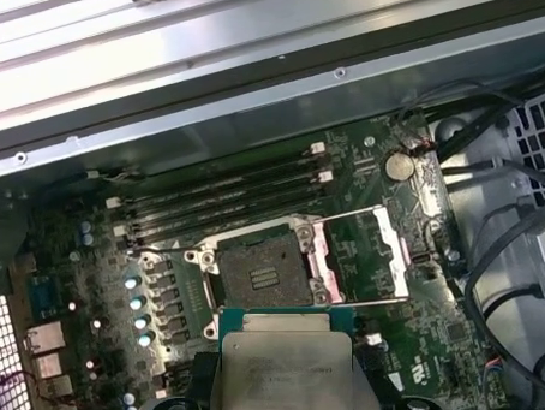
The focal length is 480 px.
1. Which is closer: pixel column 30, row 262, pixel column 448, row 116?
Pixel column 30, row 262
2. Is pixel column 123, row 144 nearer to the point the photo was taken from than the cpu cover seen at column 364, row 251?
Yes
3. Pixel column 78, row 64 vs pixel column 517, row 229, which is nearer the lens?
Pixel column 517, row 229
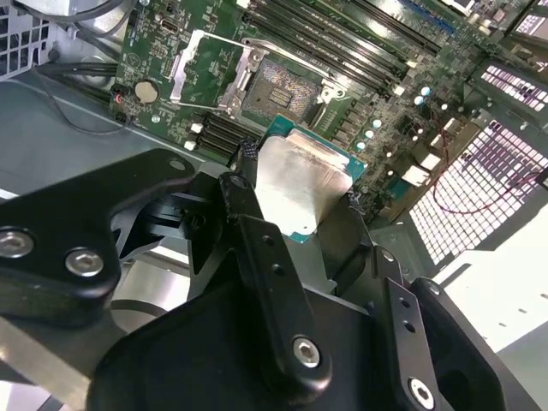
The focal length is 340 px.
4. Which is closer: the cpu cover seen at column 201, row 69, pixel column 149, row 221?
Pixel column 149, row 221
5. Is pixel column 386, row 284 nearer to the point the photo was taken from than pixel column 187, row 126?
Yes
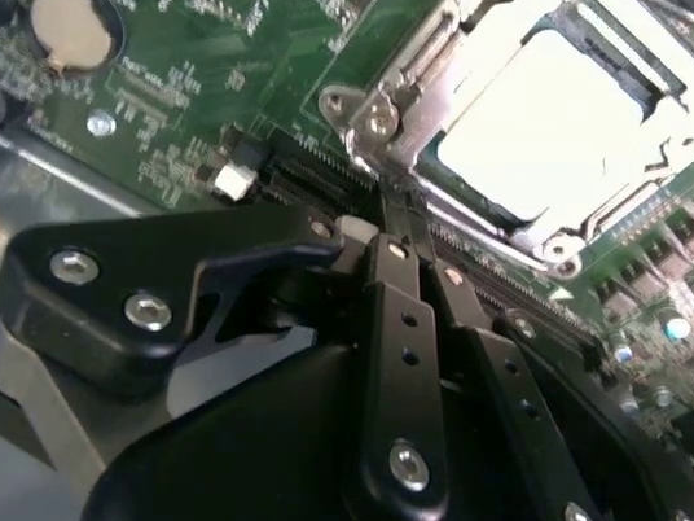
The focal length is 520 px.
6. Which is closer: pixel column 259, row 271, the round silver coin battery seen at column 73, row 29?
Pixel column 259, row 271
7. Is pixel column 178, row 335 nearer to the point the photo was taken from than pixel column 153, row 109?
Yes
